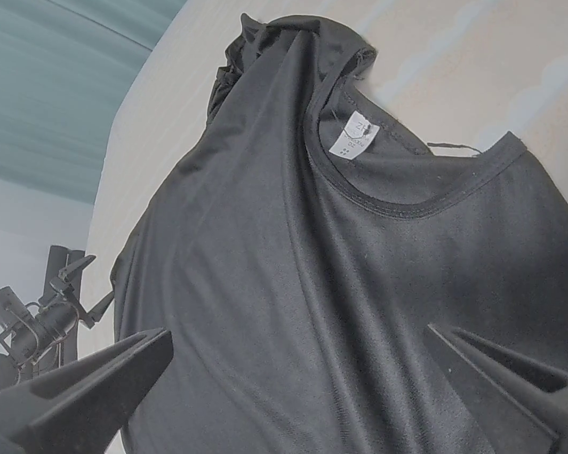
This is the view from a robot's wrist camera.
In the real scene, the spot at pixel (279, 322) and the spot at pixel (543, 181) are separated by 181 mm, point to point.
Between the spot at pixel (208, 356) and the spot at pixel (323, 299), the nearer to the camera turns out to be the spot at pixel (323, 299).
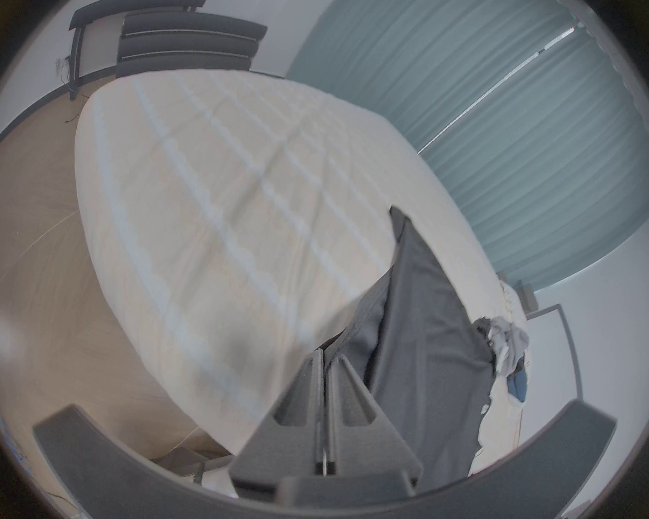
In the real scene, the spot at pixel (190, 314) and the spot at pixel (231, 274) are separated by 46 mm, point to point.
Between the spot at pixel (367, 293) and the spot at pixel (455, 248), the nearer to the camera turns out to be the spot at pixel (367, 293).
